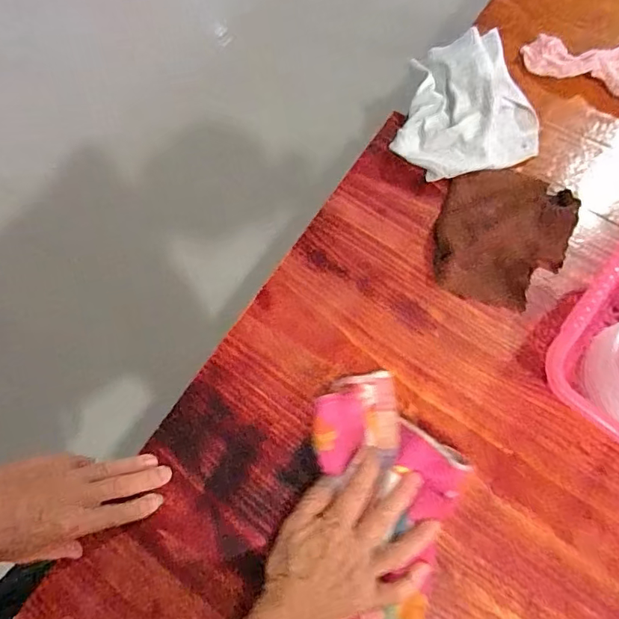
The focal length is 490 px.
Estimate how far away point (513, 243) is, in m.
0.482
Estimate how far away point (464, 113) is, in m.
0.523
